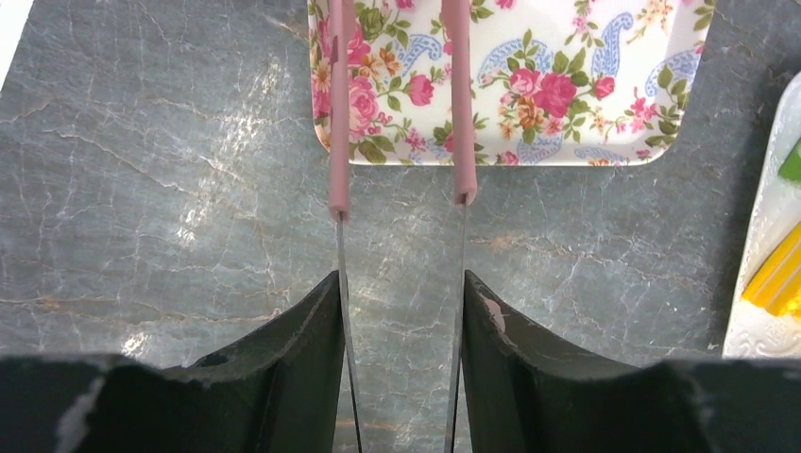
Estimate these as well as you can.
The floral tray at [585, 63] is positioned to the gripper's right.
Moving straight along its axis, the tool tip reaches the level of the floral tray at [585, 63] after 136 mm.
